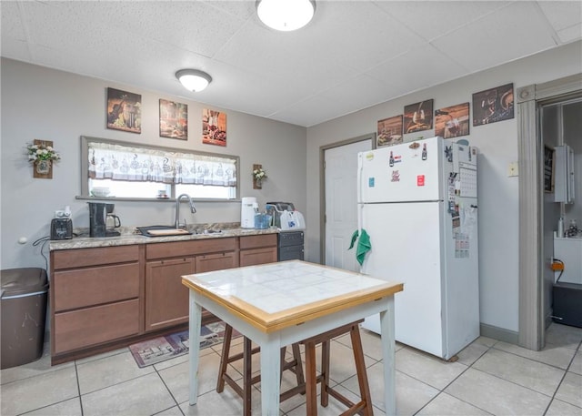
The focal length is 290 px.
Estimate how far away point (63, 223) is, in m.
2.490
